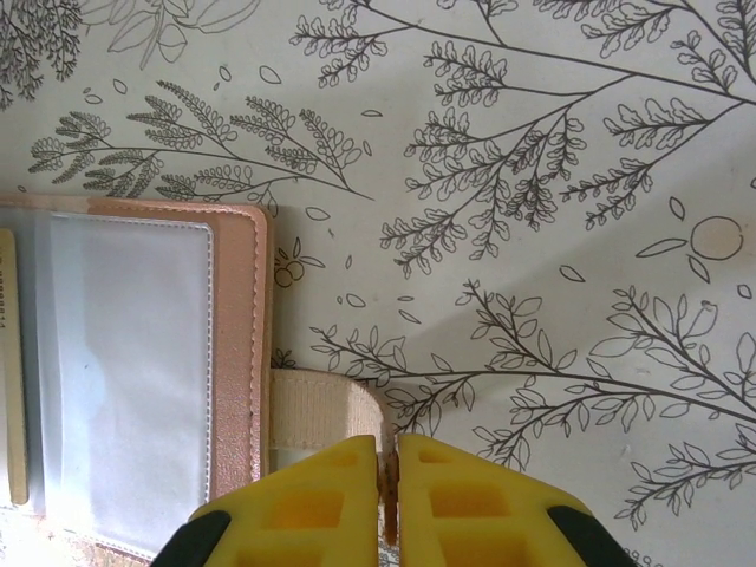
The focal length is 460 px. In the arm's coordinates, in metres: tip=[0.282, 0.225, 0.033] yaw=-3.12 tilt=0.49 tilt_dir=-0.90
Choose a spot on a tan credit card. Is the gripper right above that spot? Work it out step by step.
Tan credit card: pixel (12, 380)
Going straight down, the gripper lands at: (412, 423)
Offset right in the image ≈ -0.121 m
Offset up in the image ≈ 0.006 m
Image right, in the arm's axes = (cos(yaw), sin(yaw)) = (cos(-3.12), sin(-3.12)) = (-1.000, -0.022)
Image up, in the arm's axes = (-sin(yaw), cos(yaw)) = (0.022, -1.000)
Move = offset right × image right + offset up × image up = -0.121 × (-1.000, -0.022) + 0.006 × (0.022, -1.000) = (0.121, -0.003) m
New position = tip + move = (0.282, 0.225) + (0.121, -0.003) = (0.403, 0.222) m
Distance to move = √(0.121² + (-0.003)²) = 0.121 m
Lined up (within 0.02 m)? 0.121 ≥ 0.02, so no
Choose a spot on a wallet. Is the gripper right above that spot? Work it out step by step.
Wallet: pixel (145, 295)
Going straight down, the gripper lands at: (412, 423)
Offset right in the image ≈ -0.066 m
Offset up in the image ≈ 0.032 m
Image right, in the arm's axes = (cos(yaw), sin(yaw)) = (cos(-3.12), sin(-3.12)) = (-1.000, -0.022)
Image up, in the arm's axes = (-sin(yaw), cos(yaw)) = (0.022, -1.000)
Move = offset right × image right + offset up × image up = -0.066 × (-1.000, -0.022) + 0.032 × (0.022, -1.000) = (0.067, -0.031) m
New position = tip + move = (0.282, 0.225) + (0.067, -0.031) = (0.349, 0.194) m
Distance to move = √(0.067² + (-0.031)²) = 0.074 m
Lined up (within 0.02 m)? 0.074 ≥ 0.02, so no
